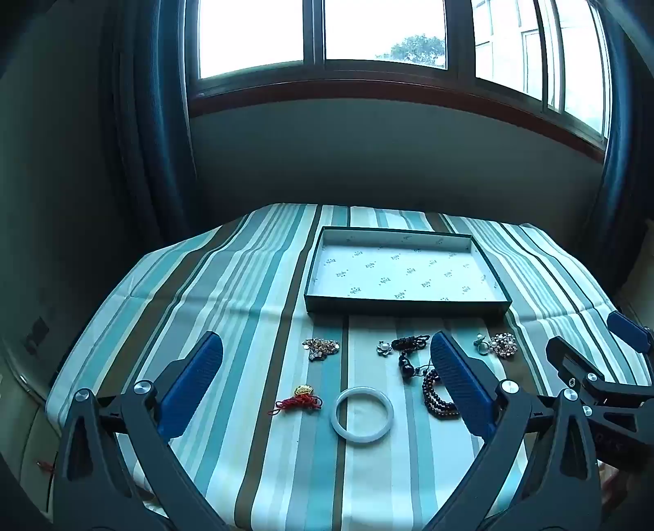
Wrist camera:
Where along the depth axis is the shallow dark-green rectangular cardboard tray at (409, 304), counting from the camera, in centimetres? 33.8cm
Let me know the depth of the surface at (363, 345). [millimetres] 320mm
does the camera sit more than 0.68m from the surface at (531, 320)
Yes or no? no
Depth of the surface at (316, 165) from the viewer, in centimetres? 87.0cm
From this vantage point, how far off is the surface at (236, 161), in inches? 34.7in
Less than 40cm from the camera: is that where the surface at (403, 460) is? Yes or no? yes
